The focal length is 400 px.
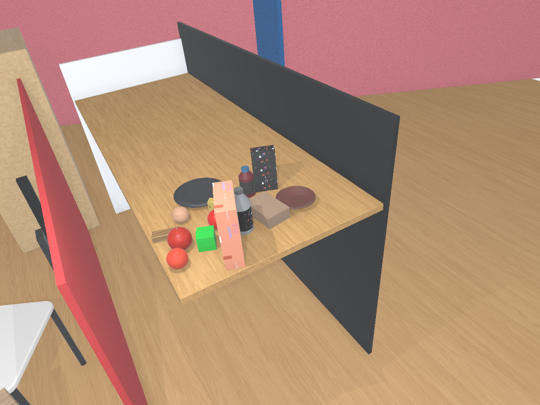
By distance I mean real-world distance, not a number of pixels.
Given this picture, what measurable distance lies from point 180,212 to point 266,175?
13.92 inches

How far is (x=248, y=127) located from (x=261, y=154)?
619mm

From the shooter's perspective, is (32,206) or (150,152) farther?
(32,206)

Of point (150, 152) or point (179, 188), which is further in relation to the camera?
point (150, 152)

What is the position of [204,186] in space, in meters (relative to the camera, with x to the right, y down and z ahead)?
(-0.268, -0.065, 1.628)

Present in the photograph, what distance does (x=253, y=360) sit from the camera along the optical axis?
2007mm

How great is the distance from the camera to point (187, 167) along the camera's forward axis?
1.778 metres

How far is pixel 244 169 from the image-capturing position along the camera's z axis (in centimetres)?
149.0

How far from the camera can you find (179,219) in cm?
141.5

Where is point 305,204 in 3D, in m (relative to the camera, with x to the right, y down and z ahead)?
(0.130, 0.009, 1.471)

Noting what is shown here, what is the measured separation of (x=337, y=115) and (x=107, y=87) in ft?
5.943

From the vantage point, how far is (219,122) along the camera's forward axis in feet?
7.014

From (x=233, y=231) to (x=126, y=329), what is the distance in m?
1.417

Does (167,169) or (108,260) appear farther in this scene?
(108,260)

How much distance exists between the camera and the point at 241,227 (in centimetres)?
134.9

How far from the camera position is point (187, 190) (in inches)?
63.40

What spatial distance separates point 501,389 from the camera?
1793 mm
